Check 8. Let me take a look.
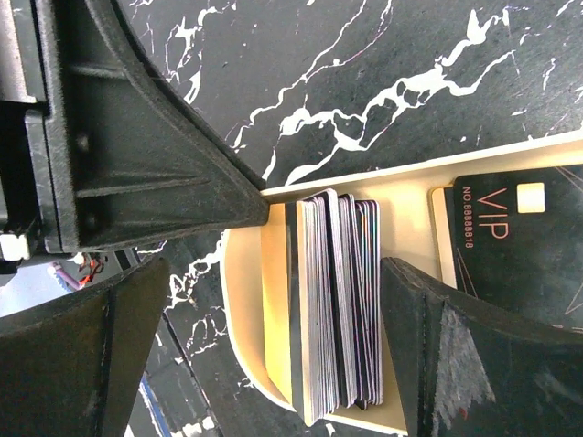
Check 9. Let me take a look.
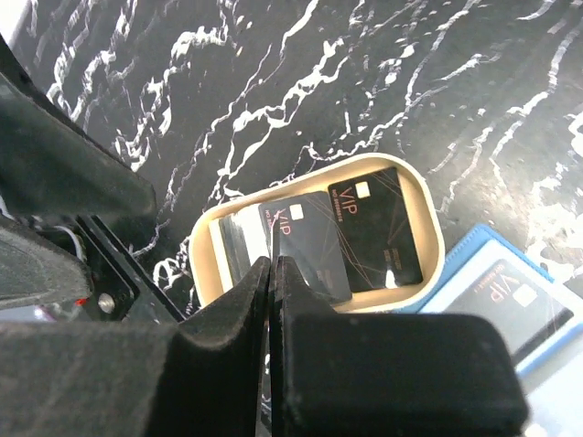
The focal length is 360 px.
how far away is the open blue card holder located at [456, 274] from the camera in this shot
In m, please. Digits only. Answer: 0.245
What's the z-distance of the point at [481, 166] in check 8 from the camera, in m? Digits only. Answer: 0.132
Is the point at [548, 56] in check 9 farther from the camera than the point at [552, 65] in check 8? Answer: Yep.
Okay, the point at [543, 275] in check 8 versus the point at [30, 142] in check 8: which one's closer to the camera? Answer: point at [30, 142] in check 8
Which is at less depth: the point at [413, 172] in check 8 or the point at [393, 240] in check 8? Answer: point at [413, 172] in check 8
